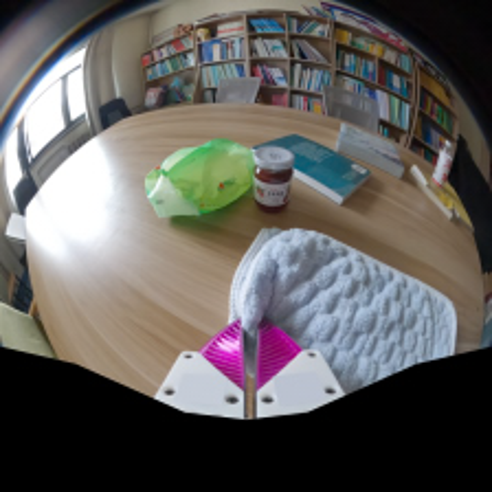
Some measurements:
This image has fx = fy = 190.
Q1. The small jar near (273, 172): which way does the white textured towel near (370, 319) have to move to get there, right or left?
A1. Left.

Q2. Looking at this image, is the small jar too wide for a gripper whose fingers open to 3.1 inches?
A2. No.

Q3. For reaching the white textured towel near (370, 319), does the small jar go up or down in the picture?
A3. Down.

Q4. With the teal book as the reference, is the white textured towel near (370, 319) down or up on screen?
A4. Down.

